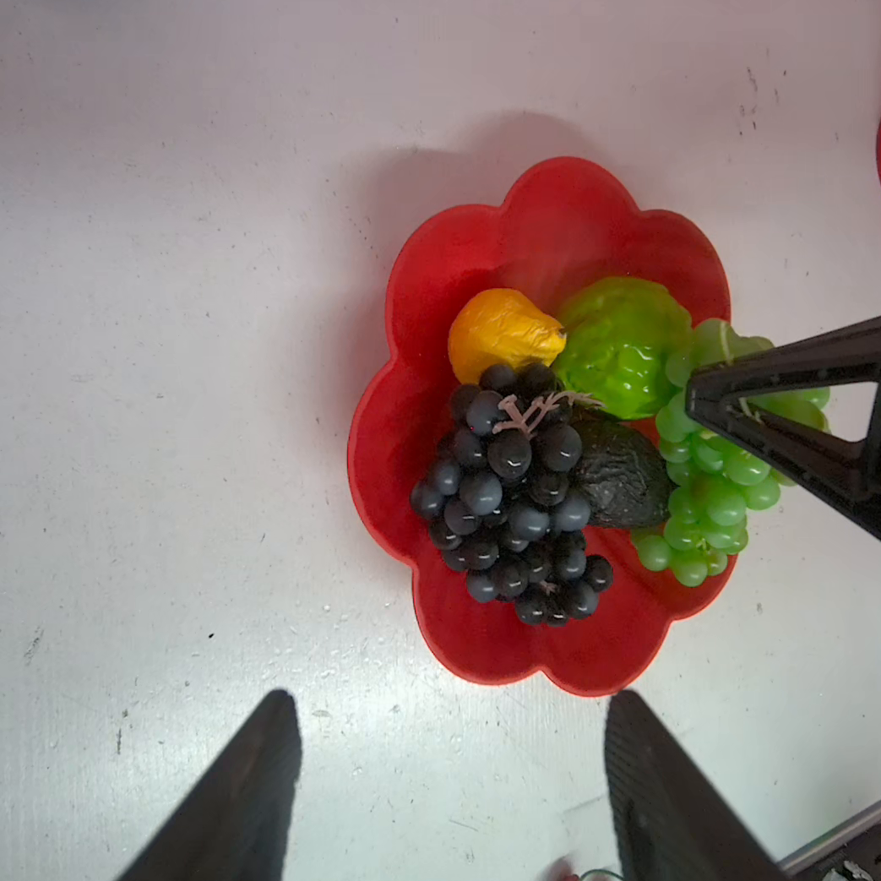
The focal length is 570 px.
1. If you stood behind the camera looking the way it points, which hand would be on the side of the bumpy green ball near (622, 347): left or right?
right
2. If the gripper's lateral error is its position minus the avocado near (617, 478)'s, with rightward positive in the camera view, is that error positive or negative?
negative
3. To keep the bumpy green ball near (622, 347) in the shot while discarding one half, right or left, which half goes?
left
